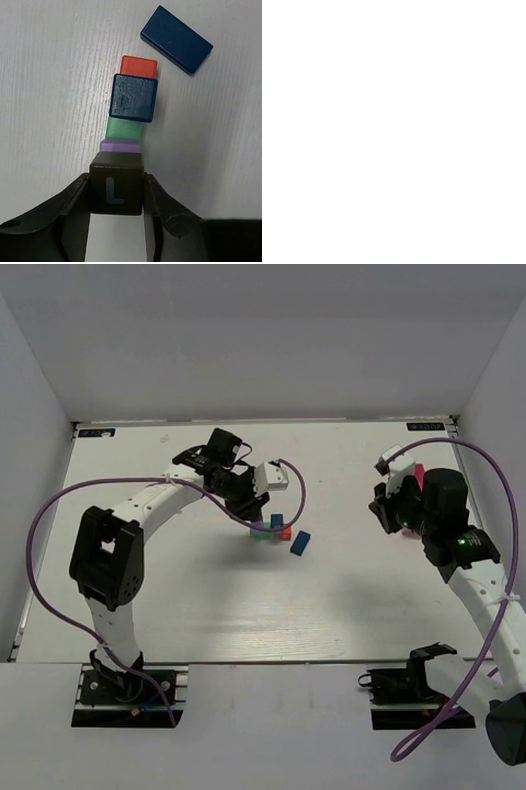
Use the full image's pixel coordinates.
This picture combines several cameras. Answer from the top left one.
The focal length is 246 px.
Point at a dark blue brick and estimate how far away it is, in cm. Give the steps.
Pixel: (176, 39)
Edge pixels: (148, 20), (203, 62)
Size in the image = sqrt((203 - 148)**2 + (62 - 20)**2) = 69 px
Physical size ~ 6.0 cm
Depth = focal length * physical size / size in the image = 246 * 6.0 / 69 = 21.4 cm
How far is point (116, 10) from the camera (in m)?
0.225
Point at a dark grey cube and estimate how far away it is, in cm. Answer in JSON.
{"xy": [115, 198], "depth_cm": 13.4}
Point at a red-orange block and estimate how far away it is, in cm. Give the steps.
Pixel: (138, 64)
Edge pixels: (121, 64), (156, 69)
Size in the image = sqrt((156 - 121)**2 + (69 - 64)**2) = 35 px
Physical size ~ 3.0 cm
Depth = focal length * physical size / size in the image = 246 * 3.0 / 35 = 21.1 cm
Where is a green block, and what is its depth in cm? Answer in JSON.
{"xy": [125, 130], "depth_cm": 21.2}
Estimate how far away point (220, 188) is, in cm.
24.6
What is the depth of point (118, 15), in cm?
22.6
